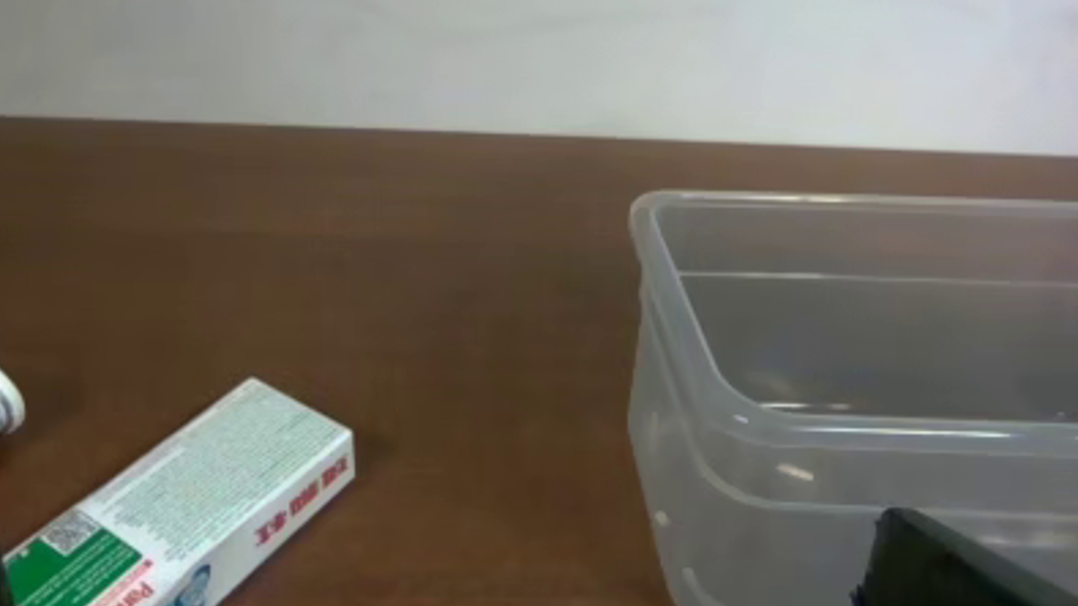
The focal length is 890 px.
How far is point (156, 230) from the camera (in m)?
0.502
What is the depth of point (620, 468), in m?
0.349
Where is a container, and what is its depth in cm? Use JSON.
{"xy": [992, 361], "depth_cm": 36.3}
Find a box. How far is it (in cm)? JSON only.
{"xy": [129, 566], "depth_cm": 26.7}
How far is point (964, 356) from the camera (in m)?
0.362
